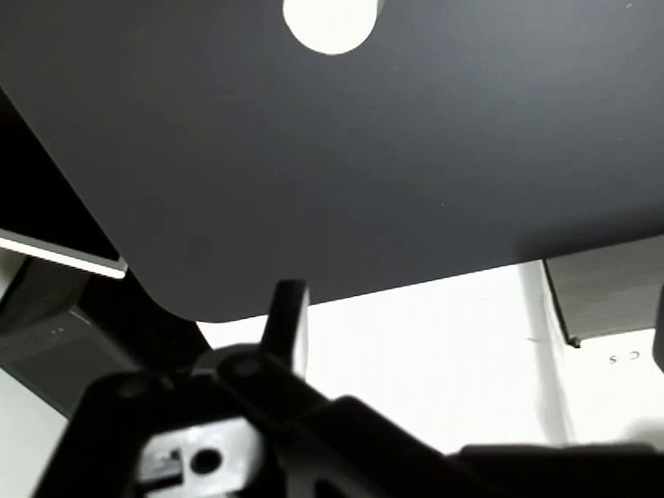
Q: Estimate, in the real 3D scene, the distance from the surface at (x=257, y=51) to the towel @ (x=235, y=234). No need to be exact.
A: no towel in view
Q: Locate a matte black table and estimate the distance from the camera (mm).
A: (x=194, y=141), 451 mm
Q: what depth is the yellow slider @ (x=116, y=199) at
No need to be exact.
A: not found
Q: Let me know the depth of the surface at (x=115, y=367). No need to be exact.
A: 1076 mm
